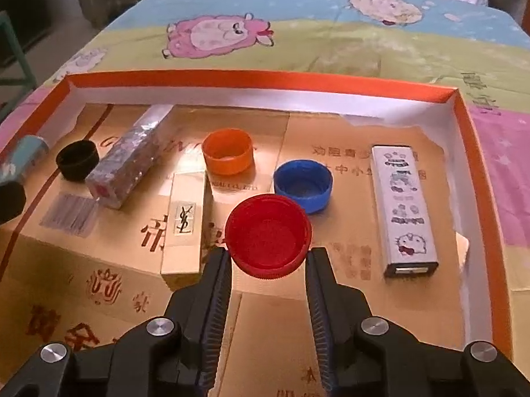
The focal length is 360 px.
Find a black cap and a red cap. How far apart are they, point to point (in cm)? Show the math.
Black cap: at (75, 159), depth ≈ 21.6 cm
Red cap: at (269, 233), depth ≈ 13.1 cm
Difference in the image plane ≈ 13.4 cm
Depth difference = 21.6 - 13.1 = 8.5 cm
Straight-line distance = √(difference in the image plane² + depth difference²) = √(13.4² + 8.5²) = 15.9 cm
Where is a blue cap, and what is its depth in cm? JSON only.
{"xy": [305, 180], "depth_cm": 18.9}
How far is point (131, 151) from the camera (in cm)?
19.8
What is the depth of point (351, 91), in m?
0.22
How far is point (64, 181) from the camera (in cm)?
20.9
